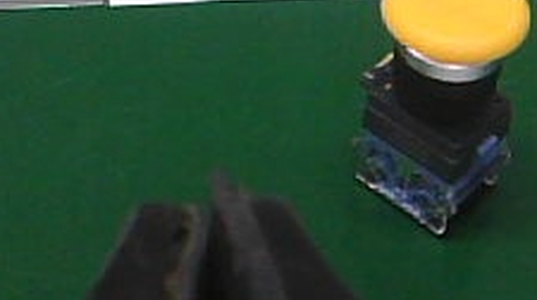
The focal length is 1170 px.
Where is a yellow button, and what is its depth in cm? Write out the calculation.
Pixel: (457, 13)
Opposite edges: (383, 11), (528, 11)
Span in pixels = 528 − 383 = 145 px
Physical span ≈ 3.7 cm
Depth = focal length × physical span ÷ span in pixels = 1170 × 3.7 ÷ 145 = 29.9 cm
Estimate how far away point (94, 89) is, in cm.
39.0
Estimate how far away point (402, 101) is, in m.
0.322
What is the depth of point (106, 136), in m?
0.374
